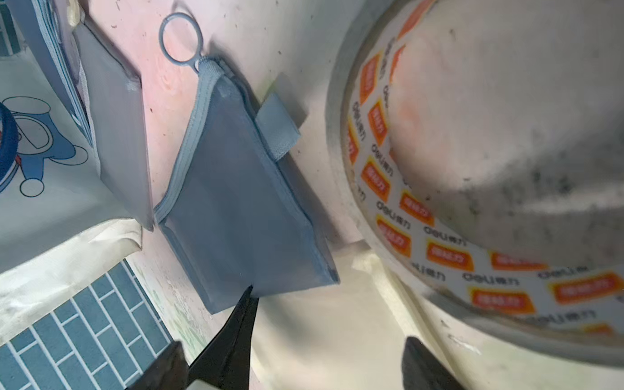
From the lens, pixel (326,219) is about 0.15 metres away.
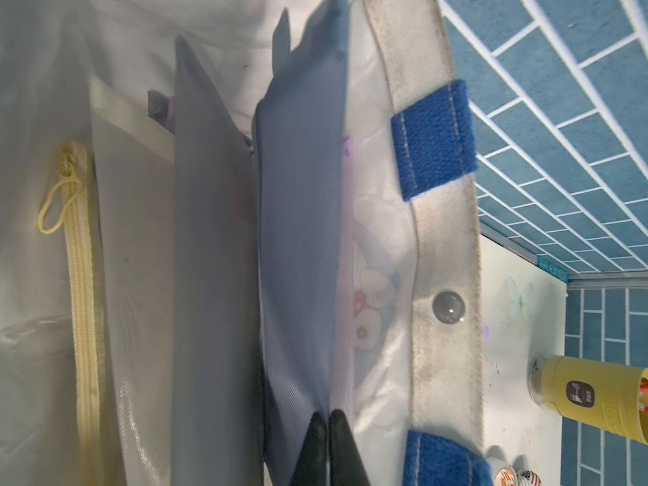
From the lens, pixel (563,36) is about 0.22 metres away.
